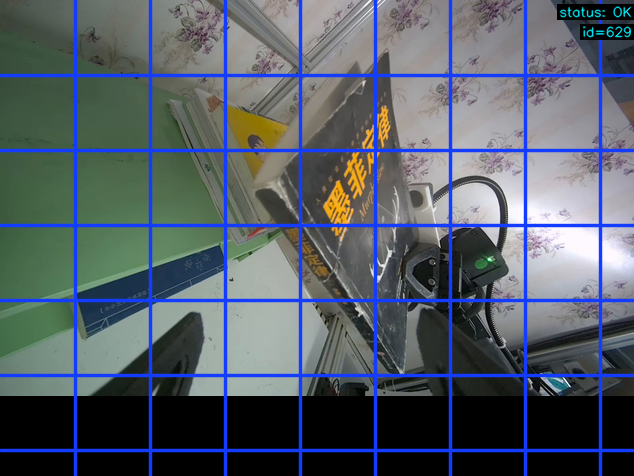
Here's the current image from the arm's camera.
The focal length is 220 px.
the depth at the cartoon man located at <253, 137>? That's 11.3 inches.
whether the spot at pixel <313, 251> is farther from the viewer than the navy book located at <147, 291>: no
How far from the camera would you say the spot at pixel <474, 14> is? 22.6 inches or so.
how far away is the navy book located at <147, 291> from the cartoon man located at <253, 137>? roughly 8.7 inches
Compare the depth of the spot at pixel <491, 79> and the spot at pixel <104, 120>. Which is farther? The spot at pixel <491, 79>.
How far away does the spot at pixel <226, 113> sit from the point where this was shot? 10.1 inches, roughly.
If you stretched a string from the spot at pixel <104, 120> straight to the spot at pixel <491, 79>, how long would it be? Just about 31.5 inches.
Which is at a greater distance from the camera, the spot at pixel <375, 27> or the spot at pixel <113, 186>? That would be the spot at pixel <375, 27>.
